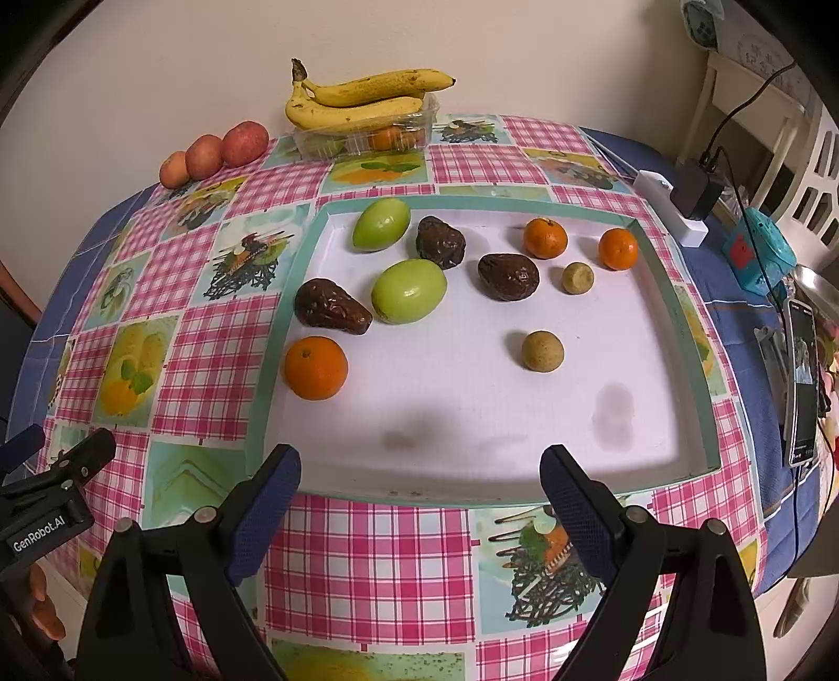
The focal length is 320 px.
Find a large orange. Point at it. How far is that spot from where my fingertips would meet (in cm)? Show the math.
Where the fingertips would meet: at (420, 448), depth ~ 12.9 cm
Large orange: at (315, 367), depth ~ 17.6 cm
Ahead = object depth - fingertip depth = 17.6 - 12.9 = 4.7 cm
Right of the fingertips ~ -5.9 cm
Down from the fingertips ~ -3.2 cm
Total distance = sqrt(ahead**2 + right**2 + down**2) = sqrt(4.7**2 + (-5.9)**2 + (-3.2)**2) = 8.2 cm
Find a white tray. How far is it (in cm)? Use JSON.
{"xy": [438, 415], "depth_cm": 18.9}
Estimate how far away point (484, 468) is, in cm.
17.3
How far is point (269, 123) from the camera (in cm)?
39.9
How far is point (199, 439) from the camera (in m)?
0.190
